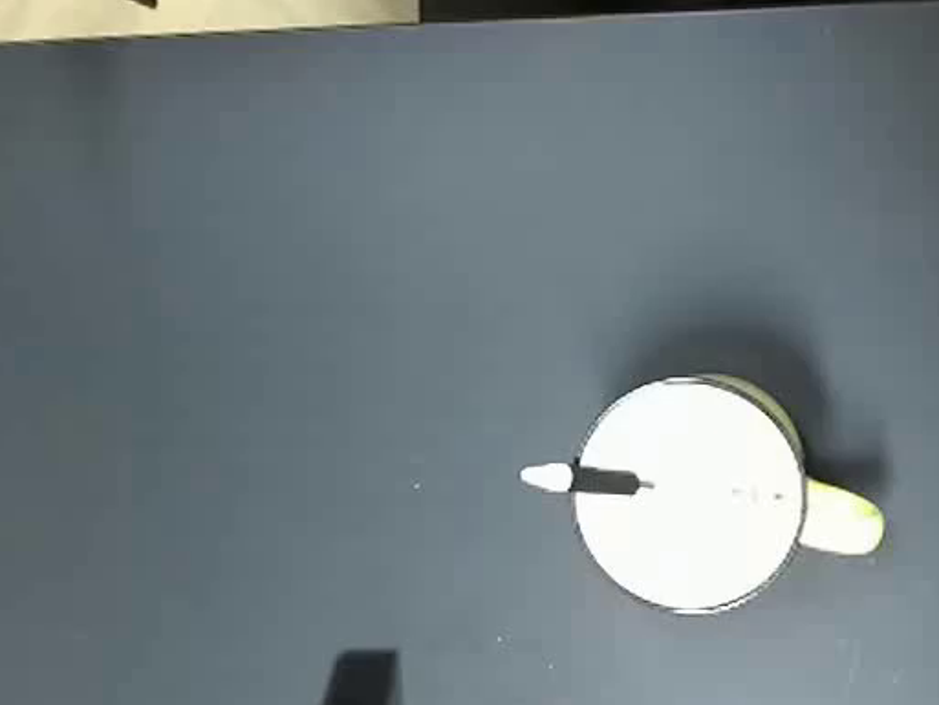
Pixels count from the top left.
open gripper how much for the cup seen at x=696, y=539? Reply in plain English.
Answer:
I'd put it at 97 mm.
